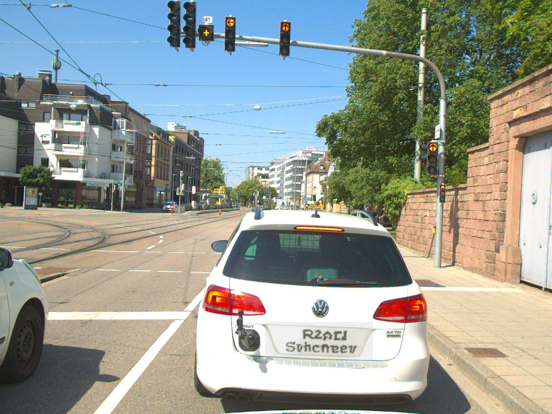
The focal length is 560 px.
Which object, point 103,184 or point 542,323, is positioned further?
point 103,184

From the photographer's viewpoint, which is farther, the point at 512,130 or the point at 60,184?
the point at 60,184

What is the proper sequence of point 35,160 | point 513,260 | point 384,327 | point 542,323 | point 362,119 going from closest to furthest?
point 384,327
point 542,323
point 513,260
point 362,119
point 35,160

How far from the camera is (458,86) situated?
2400 cm

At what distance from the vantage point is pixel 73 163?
248 ft

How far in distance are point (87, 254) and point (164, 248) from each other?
9.86ft

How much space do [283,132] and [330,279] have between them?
55.1 metres

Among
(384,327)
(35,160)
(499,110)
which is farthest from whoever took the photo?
(35,160)

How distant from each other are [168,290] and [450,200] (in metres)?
9.45

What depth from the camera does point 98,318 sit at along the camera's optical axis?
7.27 meters

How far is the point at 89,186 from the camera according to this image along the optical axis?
72.6m

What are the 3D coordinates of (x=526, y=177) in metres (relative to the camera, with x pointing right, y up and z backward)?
(5.17, 0.59, -11.31)

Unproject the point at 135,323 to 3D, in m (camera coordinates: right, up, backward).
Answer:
(-1.74, -1.37, -6.97)

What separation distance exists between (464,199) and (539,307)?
21.8 ft

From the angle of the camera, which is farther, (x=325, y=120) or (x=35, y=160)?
(x=35, y=160)

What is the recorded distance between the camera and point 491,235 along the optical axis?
12329mm

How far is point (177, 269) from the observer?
40.6 ft

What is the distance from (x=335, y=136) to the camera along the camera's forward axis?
2792 centimetres

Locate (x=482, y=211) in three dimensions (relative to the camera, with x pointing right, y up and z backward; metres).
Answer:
(4.90, -0.10, -13.02)

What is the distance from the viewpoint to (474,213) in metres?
13.6

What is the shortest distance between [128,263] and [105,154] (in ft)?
207

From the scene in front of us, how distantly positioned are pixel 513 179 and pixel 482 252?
7.11 ft

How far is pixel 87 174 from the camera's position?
232 ft
